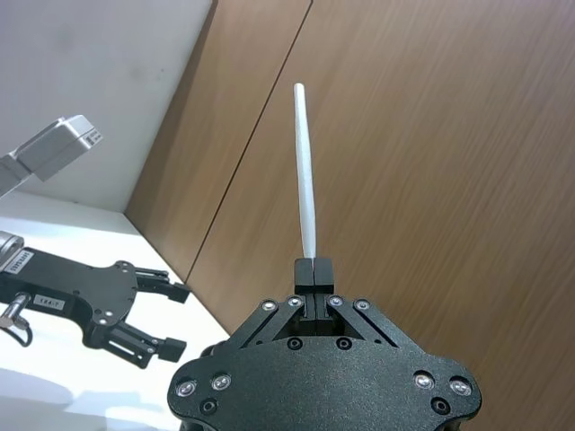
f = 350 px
Q: Depth reading at the point at (115, 334)?
A: 280 mm
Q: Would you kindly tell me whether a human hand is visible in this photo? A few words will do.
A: No, none is visible.
Q: Camera distance of the point at (128, 117)?
A: 854 mm
Q: Judging from the image, how far is the white straw seen at (305, 179) from the point at (555, 395)?
A: 325 mm
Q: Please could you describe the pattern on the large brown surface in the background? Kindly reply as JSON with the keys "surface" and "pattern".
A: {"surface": "large brown surface", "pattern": "fine streaky wood grain"}
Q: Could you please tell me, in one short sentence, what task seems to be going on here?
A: A robot gripper is holding a thin white stick between its jaws.
Q: Which object, the point at (402, 99) or the white straw seen at (305, 179), has more distance to the camera?
A: the point at (402, 99)
